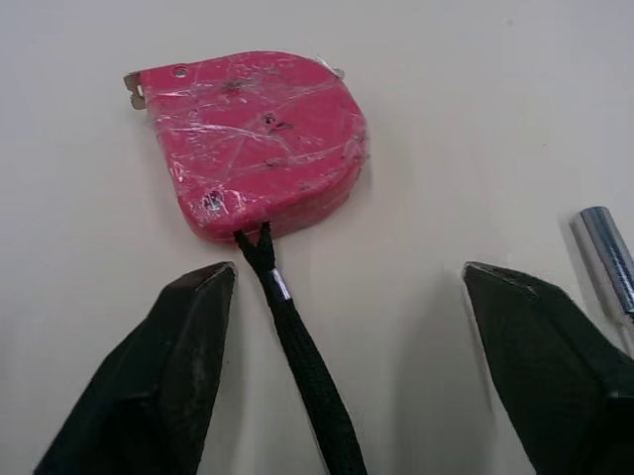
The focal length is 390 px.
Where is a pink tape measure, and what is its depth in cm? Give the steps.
Position in the image: (258, 138)
Opposite edges: (165, 161), (365, 126)
Apparent span = sqrt((365 - 165)^2 + (161 - 126)^2) = 203 px
Actual span ≈ 5.5 cm
Depth = focal length * actual span / apparent span = 390 * 5.5 / 203 = 10.6 cm
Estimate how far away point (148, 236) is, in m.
0.108
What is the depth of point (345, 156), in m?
0.103
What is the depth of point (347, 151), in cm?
10.4
